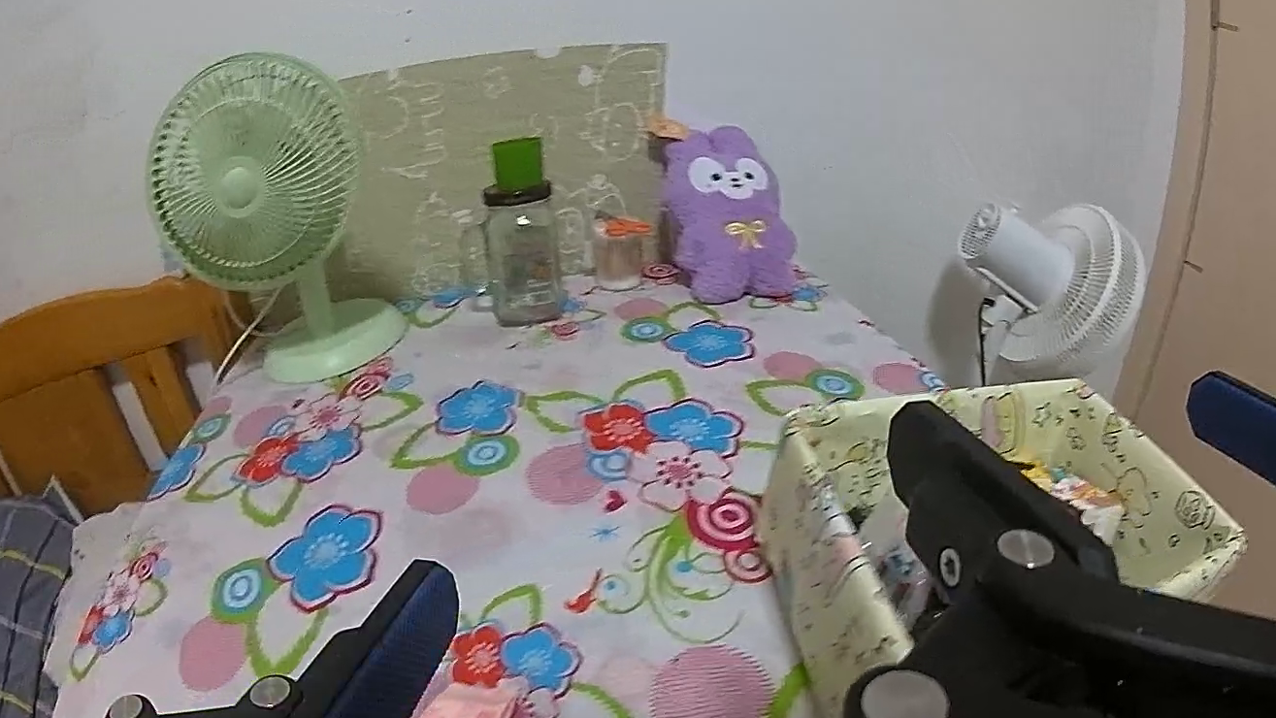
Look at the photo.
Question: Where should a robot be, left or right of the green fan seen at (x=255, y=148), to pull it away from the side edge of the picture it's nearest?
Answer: Right.

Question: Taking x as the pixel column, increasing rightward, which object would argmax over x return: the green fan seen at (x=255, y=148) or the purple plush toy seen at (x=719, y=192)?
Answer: The purple plush toy.

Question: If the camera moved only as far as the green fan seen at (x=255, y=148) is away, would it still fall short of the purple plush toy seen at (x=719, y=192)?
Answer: Yes.

